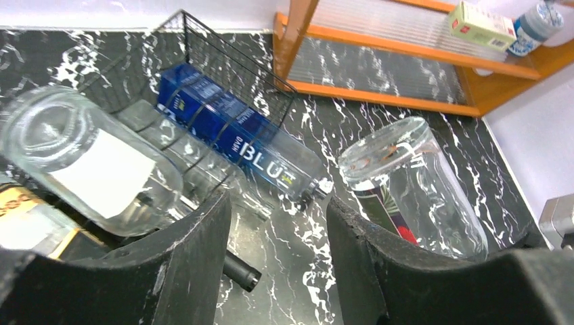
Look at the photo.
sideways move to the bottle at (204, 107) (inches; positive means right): -4.4
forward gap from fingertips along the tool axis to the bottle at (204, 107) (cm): 26.0
